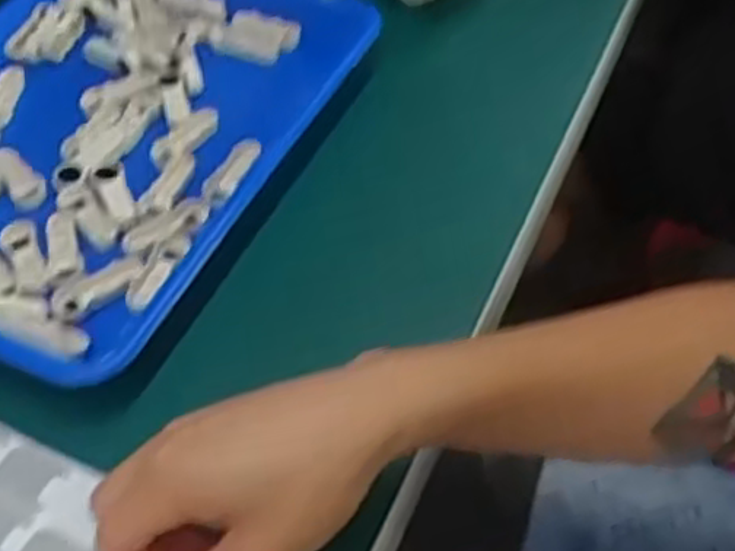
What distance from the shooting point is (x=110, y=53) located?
60.5 centimetres

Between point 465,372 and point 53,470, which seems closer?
point 465,372

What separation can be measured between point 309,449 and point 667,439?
16.0 cm

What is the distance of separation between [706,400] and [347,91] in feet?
0.943

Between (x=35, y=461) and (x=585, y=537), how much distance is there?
374mm

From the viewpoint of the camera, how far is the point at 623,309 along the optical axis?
1.410 feet

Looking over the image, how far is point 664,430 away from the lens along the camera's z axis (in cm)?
41.5

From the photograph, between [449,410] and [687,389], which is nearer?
[449,410]

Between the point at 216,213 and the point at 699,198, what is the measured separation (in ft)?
2.053

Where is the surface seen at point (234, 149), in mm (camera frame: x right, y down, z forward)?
(-80, -75, 561)

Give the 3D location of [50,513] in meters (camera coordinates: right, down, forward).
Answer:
(-0.140, 0.105, 0.411)

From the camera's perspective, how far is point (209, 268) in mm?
492

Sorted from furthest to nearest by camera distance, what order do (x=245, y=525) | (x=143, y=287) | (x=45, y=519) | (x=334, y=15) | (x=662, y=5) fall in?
(x=662, y=5)
(x=334, y=15)
(x=143, y=287)
(x=45, y=519)
(x=245, y=525)

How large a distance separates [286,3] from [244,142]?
13.4cm

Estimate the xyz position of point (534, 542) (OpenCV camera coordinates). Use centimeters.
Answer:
(11.2, 18.2, 67.2)

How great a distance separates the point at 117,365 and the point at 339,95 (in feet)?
0.763

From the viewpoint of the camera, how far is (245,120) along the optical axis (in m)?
0.580

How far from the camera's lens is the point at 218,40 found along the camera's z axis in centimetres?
62.7

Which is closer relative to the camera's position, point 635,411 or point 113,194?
point 635,411

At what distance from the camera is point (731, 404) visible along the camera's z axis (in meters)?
0.416

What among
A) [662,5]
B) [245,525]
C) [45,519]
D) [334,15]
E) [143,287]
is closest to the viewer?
[245,525]

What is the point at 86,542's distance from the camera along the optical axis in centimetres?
40.4

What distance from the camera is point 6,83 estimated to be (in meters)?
0.606
